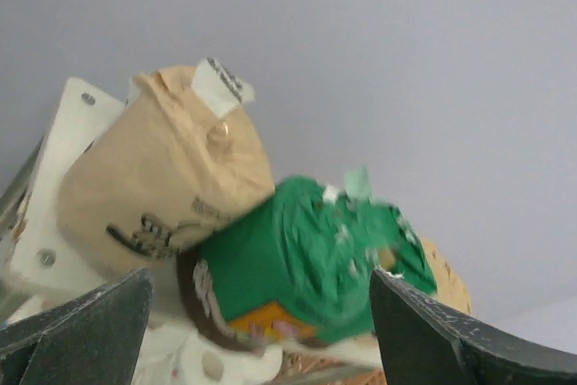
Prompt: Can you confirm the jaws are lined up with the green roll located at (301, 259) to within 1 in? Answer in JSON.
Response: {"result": false}

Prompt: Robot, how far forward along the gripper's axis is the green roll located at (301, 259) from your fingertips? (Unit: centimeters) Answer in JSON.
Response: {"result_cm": 6.2}

